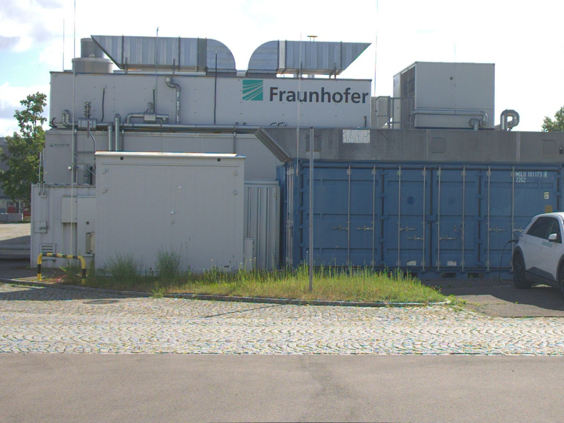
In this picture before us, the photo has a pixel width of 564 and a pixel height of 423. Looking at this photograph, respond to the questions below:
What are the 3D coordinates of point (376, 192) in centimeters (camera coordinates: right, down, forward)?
(205, -41, 2620)

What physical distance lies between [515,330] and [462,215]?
32.3 feet

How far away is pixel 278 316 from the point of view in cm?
1940

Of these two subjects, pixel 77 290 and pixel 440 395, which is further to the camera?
pixel 77 290

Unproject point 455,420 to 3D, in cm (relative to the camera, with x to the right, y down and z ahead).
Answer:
(128, 152, 886)

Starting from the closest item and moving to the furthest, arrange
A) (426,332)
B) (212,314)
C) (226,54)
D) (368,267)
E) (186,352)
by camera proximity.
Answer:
1. (186,352)
2. (426,332)
3. (212,314)
4. (368,267)
5. (226,54)

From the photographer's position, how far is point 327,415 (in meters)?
9.00

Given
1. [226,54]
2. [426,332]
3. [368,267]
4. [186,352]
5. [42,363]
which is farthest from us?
[226,54]

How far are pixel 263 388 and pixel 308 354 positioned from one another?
2798 millimetres

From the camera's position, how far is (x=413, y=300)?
20862 mm

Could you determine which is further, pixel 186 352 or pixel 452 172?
pixel 452 172

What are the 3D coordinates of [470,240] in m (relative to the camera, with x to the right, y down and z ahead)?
(4.13, 0.62, 26.36)

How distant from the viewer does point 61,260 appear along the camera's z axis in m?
29.2

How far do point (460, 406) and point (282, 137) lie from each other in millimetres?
16903

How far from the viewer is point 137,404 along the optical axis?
30.9ft

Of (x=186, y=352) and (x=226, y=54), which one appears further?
(x=226, y=54)

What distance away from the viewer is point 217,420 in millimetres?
8611

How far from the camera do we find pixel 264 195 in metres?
28.4

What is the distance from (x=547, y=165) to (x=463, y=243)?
2.57 meters

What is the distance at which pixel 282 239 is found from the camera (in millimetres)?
28384

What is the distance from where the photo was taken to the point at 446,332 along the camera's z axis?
52.6 feet

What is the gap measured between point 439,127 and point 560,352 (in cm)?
1894

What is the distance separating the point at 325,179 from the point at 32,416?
1783cm
